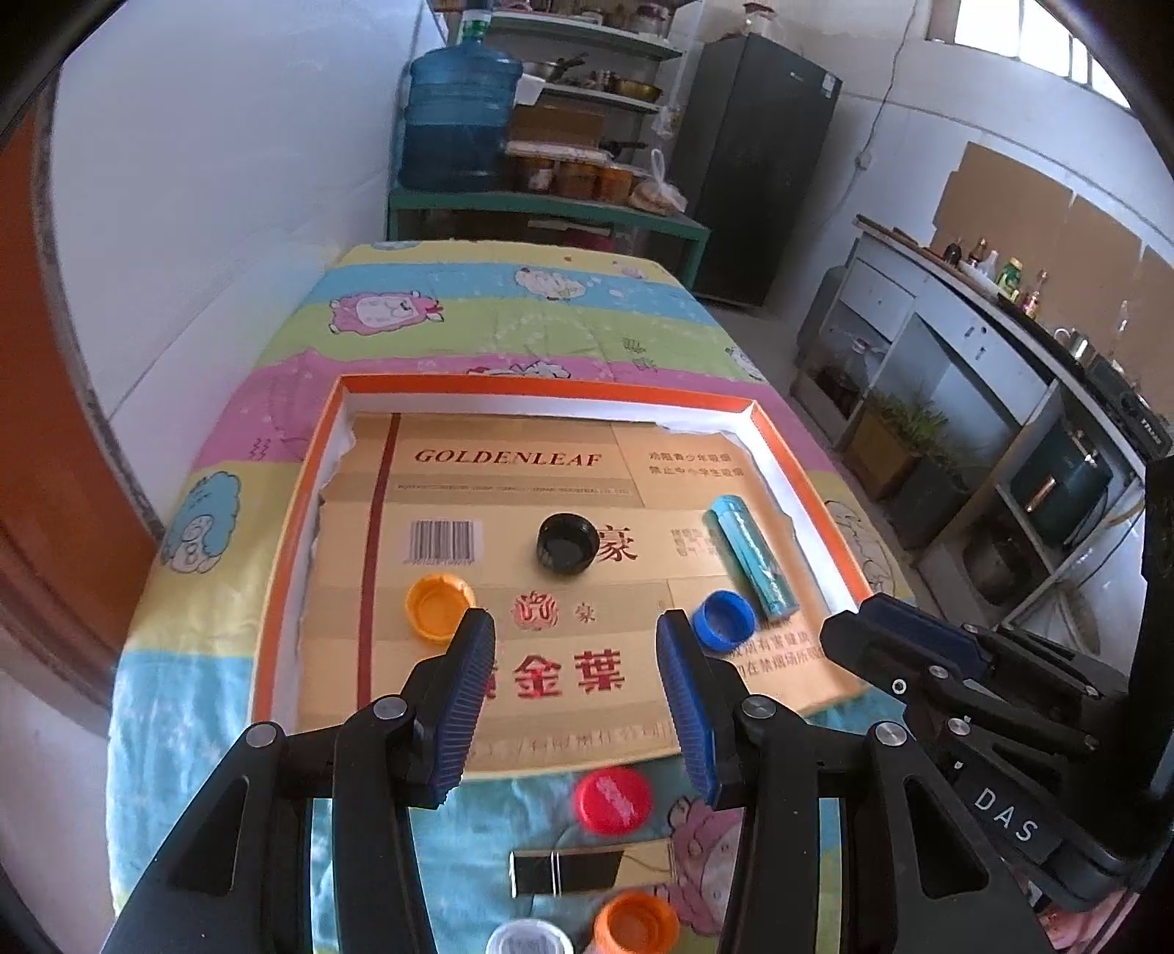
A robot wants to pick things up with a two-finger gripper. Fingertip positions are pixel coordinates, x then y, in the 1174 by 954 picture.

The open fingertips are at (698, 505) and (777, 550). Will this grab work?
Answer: No

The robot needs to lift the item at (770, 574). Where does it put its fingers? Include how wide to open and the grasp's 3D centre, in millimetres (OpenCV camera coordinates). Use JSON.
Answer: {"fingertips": [[727, 573], [779, 541]], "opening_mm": 55, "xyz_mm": [103, 31, 250]}

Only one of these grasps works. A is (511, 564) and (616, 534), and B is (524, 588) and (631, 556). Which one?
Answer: A

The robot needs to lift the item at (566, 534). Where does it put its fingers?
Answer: [[517, 534], [616, 561]]

